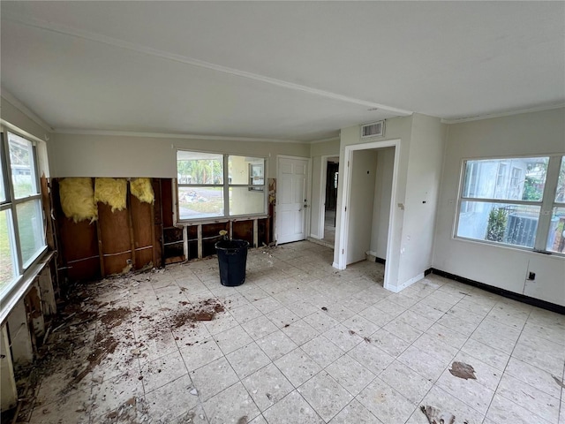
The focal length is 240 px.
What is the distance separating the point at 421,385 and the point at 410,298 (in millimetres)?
1533

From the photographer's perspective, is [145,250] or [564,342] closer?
[564,342]

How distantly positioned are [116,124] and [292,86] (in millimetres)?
2798

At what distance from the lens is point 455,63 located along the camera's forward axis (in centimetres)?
170

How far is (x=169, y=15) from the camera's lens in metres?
1.17

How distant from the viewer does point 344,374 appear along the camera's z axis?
201 cm

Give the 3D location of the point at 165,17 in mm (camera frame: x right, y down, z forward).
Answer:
(-586, -975, 1180)

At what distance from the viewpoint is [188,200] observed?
4.65 m

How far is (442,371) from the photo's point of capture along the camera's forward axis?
2.07 m

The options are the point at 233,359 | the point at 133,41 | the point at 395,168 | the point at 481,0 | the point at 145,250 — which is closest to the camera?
the point at 481,0

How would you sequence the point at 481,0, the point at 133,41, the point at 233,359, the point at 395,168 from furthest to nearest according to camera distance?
1. the point at 395,168
2. the point at 233,359
3. the point at 133,41
4. the point at 481,0

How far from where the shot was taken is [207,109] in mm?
2748

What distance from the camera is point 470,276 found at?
367 cm

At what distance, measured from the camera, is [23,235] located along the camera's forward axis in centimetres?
242

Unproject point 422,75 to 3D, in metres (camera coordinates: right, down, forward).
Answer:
(1.14, -1.11, 1.92)

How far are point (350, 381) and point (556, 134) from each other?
3.70 meters

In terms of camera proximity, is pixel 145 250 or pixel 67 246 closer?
pixel 67 246

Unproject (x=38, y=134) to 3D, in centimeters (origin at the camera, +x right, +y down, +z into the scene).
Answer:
(-306, -97, 295)

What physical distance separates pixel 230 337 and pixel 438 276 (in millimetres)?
3541

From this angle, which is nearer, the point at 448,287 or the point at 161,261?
the point at 448,287

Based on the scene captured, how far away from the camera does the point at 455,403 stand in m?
1.78

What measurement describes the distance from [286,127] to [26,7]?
10.2 ft

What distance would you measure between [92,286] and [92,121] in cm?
236
